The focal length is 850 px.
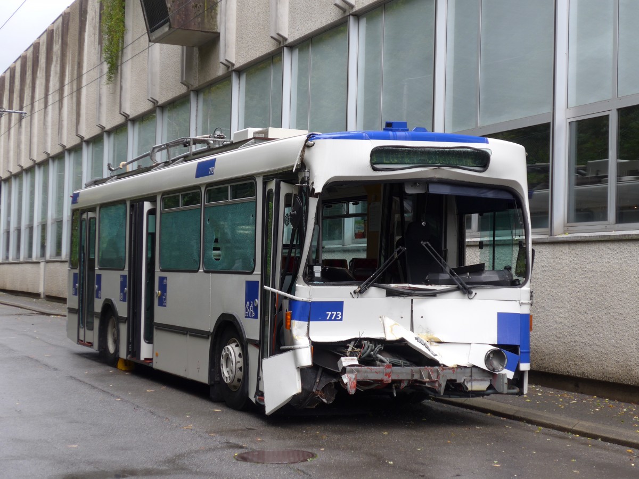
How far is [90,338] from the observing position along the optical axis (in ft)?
46.8

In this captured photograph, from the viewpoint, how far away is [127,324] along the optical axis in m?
12.4

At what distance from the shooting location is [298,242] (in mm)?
8156

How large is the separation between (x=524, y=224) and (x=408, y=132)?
5.29 ft

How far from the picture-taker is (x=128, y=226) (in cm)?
1260

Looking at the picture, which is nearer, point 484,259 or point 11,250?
point 484,259

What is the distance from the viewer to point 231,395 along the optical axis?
9.45 m

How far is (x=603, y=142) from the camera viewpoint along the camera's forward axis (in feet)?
36.2

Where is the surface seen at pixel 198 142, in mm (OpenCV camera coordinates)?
(-1718, -1371, 12047)

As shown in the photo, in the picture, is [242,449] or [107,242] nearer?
[242,449]

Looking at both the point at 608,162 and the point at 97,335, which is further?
the point at 97,335

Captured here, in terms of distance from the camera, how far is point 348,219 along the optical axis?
9320 millimetres

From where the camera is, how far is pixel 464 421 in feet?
29.6

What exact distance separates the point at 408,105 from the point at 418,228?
6.36 m

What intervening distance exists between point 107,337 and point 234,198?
509 cm

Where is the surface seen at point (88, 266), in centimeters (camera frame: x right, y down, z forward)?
(-391, 46, 1439)

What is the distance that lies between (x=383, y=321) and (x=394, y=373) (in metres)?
0.58

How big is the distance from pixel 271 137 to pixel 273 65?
32.9 feet

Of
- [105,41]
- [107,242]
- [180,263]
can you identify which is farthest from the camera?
[105,41]

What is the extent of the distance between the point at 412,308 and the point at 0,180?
1735 inches

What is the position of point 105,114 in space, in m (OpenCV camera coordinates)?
(-7.55, -4.42, 29.91)

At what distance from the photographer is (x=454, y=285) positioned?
27.8 feet

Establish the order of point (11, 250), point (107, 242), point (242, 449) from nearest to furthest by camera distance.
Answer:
point (242, 449) → point (107, 242) → point (11, 250)
